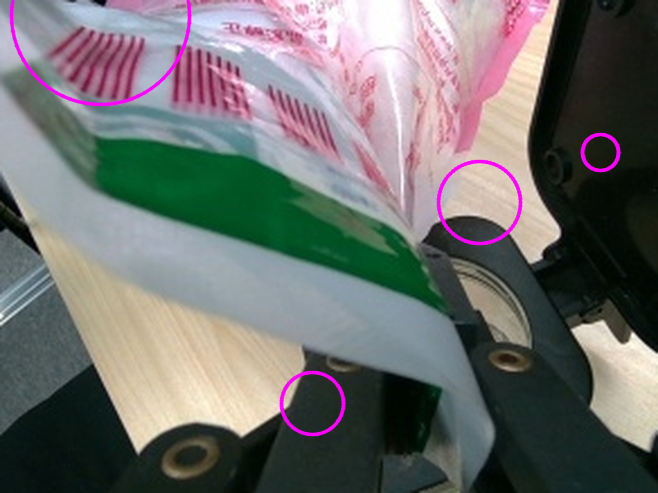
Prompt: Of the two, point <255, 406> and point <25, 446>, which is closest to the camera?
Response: Pretty sure it's point <255, 406>.

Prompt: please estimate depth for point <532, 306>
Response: About 13.5 cm from the camera.

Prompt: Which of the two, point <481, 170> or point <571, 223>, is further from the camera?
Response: I think point <481, 170>.

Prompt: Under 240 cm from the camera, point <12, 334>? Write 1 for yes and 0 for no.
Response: 1

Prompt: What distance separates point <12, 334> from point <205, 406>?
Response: 119.6 cm

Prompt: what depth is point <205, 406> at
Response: That's 24.8 cm.

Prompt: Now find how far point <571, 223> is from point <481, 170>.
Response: It's about 14.0 cm.

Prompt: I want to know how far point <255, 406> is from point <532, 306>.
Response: Somewhere around 15.2 cm.

